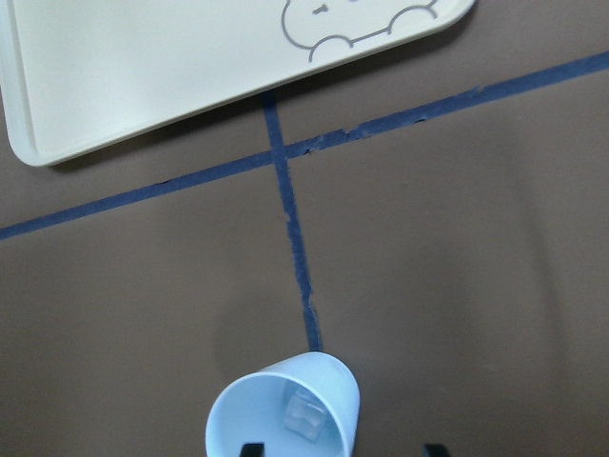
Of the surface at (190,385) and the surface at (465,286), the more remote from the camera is the surface at (190,385).
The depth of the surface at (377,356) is 287 mm.
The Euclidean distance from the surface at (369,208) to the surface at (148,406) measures 226 mm.
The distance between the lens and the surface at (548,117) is 259 mm.
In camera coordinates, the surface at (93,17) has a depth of 355 mm.
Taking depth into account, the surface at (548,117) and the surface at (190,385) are 300 mm apart.
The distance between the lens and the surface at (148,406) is 338 mm.
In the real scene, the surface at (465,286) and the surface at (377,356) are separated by 72 mm, point to point.
